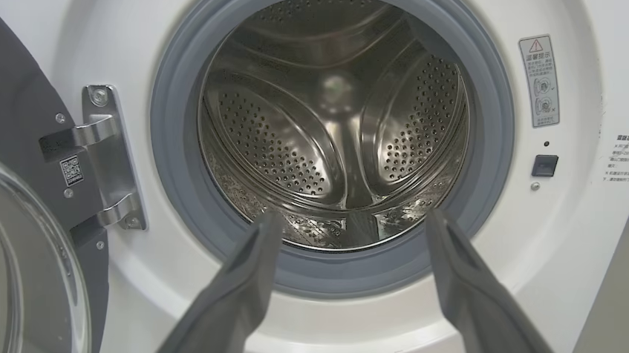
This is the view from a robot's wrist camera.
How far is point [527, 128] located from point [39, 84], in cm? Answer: Best guess: 39.2 cm.
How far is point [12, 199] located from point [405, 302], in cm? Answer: Best guess: 36.3 cm.
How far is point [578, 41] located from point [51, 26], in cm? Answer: Best guess: 41.9 cm.
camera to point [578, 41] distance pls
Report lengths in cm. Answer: Depth: 27.2 cm.
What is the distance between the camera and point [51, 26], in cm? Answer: 28.8 cm from the camera.
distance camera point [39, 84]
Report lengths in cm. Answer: The depth is 26.5 cm.
